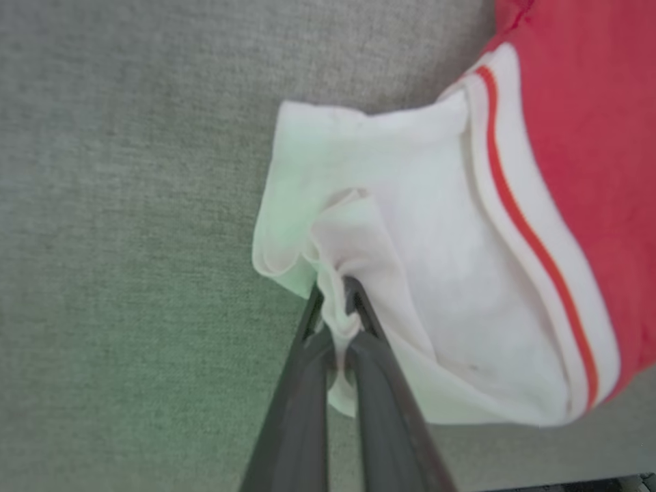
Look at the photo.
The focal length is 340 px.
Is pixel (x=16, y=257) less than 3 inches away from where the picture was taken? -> no
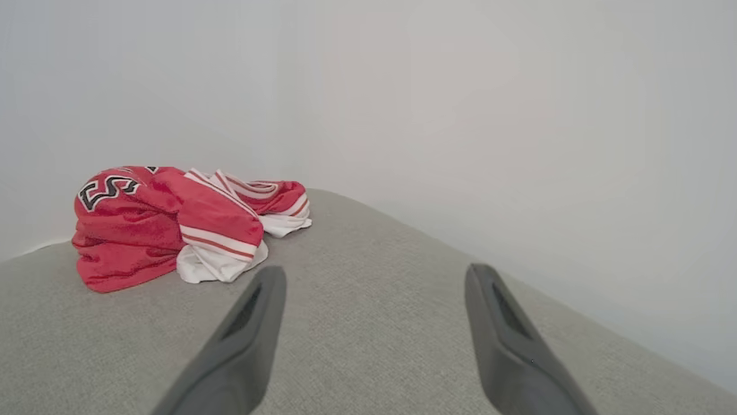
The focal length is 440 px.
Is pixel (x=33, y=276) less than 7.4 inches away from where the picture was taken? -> no
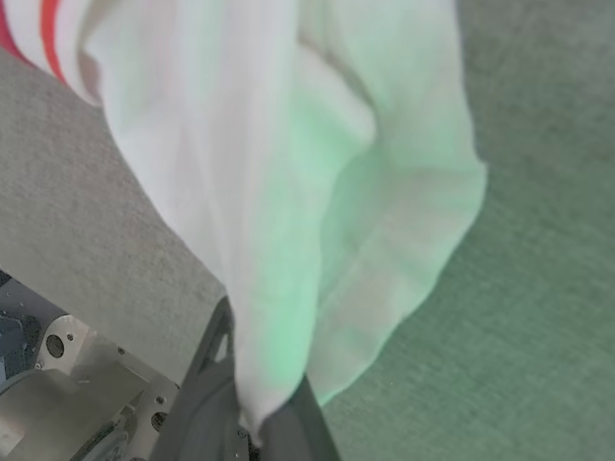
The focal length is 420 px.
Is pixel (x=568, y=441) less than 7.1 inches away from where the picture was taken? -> yes
